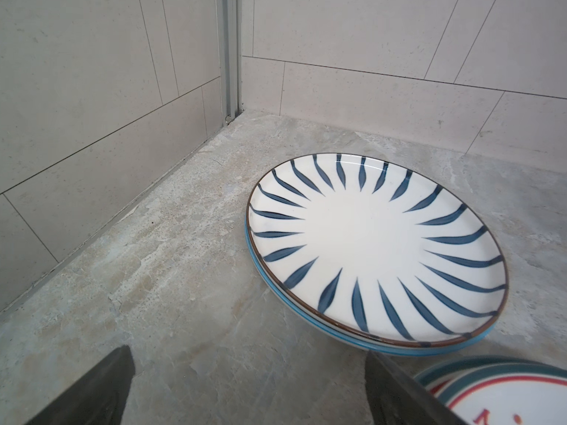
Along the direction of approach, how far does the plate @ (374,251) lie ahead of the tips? 10.9 cm
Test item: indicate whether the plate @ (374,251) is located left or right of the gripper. right
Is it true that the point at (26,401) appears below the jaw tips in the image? yes
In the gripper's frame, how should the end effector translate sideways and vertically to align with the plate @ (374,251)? right 10.7 cm, down 2.7 cm
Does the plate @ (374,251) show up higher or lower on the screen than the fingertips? higher
